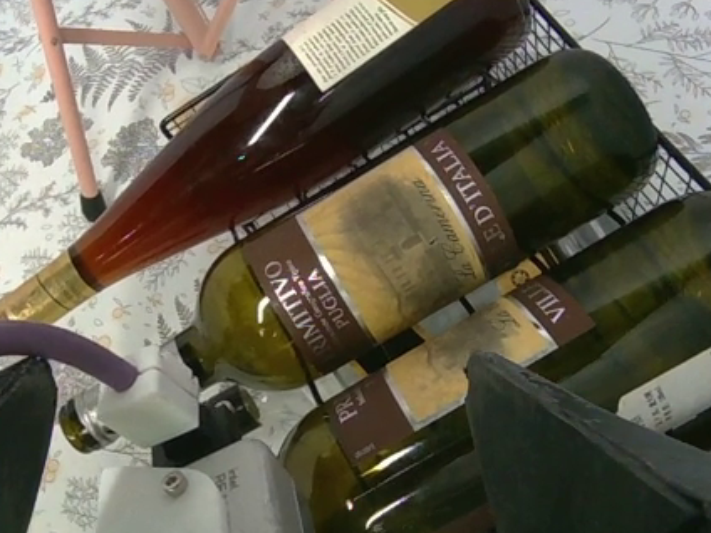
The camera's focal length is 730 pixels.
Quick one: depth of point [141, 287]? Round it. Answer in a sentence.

In camera coordinates, point [141, 287] has a depth of 0.54 meters.

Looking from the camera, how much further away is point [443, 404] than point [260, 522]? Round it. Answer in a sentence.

From the camera, point [443, 404] is more distant than point [260, 522] by 0.12 meters.

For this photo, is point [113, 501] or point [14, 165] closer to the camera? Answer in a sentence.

Between point [14, 165] and point [113, 501], the nearer to the camera turns out to be point [113, 501].

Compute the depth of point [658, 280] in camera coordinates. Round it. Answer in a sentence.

From where the picture was taken, point [658, 280] is about 0.27 meters away.

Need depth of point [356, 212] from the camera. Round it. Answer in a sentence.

Measured from the camera, point [356, 212] is 0.31 meters away.

